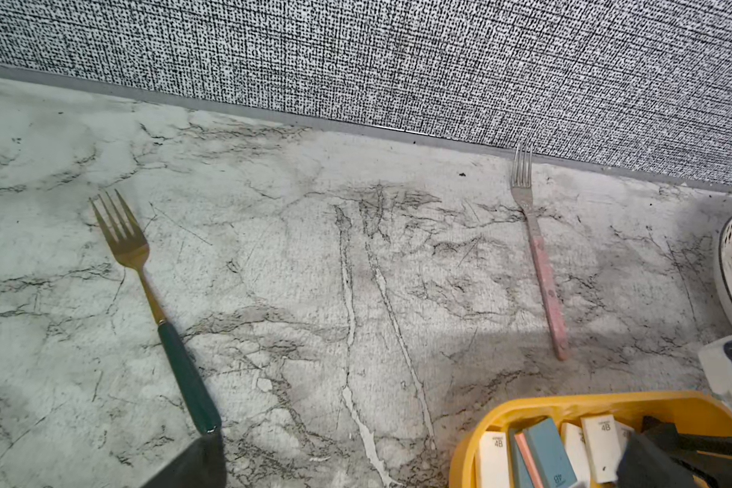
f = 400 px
Input: OK, so which way does the pink-handled fork at <522, 160> need to be slid to line up with the gripper, left or right in this view?
Output: left
Input: Which is it in the photo: is the green-handled fork at <125, 238> to the left or to the right of the pink-handled fork at <522, 160>?
Output: left
Input: The green-handled fork at <125, 238> doesn't move. Which direction in the frame, up or down, does the pink-handled fork at <522, 160> have to travel to reach it?
Output: down
